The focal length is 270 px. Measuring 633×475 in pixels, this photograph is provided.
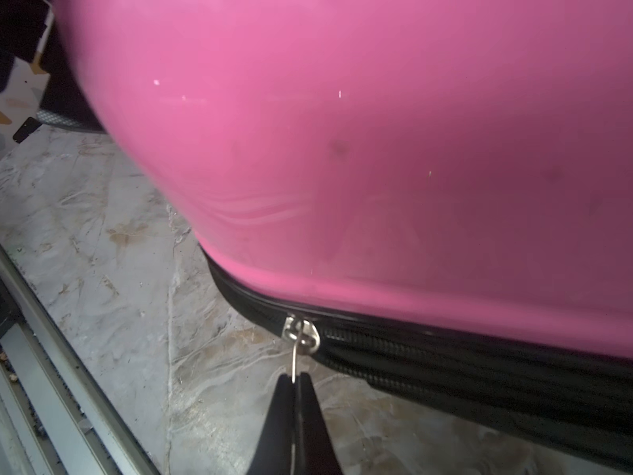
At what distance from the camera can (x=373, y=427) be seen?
7.25 inches

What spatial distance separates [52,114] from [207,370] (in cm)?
19.0

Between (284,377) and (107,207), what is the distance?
0.36 metres

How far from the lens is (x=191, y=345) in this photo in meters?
0.23

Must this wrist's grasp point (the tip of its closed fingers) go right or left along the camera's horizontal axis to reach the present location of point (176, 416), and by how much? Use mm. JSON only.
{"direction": "left", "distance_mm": 103}

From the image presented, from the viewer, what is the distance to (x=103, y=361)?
23.1 cm

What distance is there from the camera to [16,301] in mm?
275

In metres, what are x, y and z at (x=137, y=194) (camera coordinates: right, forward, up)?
(-0.230, 0.322, 0.051)

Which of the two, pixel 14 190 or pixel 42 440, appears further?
pixel 14 190

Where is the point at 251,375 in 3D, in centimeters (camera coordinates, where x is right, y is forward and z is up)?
(-5.2, 20.9, -10.2)

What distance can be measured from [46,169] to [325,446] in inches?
21.71

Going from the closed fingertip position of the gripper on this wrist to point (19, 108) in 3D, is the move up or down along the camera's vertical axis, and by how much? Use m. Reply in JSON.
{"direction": "up", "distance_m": 0.287}

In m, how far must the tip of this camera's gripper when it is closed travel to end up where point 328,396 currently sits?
0.12

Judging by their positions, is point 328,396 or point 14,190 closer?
point 328,396

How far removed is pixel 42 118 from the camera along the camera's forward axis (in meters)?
0.10

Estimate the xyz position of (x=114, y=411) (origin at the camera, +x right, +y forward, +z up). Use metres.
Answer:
(-0.171, 0.211, -0.137)

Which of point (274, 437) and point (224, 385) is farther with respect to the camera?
point (224, 385)

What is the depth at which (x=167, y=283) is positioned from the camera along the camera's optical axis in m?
0.26

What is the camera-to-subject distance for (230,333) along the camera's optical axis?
0.741 ft

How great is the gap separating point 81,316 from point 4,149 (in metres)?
0.49

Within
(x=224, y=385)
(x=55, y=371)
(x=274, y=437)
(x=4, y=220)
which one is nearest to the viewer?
(x=274, y=437)

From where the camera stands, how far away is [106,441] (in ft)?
0.66

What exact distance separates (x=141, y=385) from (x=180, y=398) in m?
0.04

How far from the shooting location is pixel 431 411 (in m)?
0.18

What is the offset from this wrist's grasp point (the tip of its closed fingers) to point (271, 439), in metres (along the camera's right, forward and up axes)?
(-0.003, -0.030, 0.004)

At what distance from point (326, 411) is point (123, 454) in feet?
0.54

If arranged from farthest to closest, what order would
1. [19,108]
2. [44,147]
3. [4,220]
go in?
[19,108] > [44,147] > [4,220]
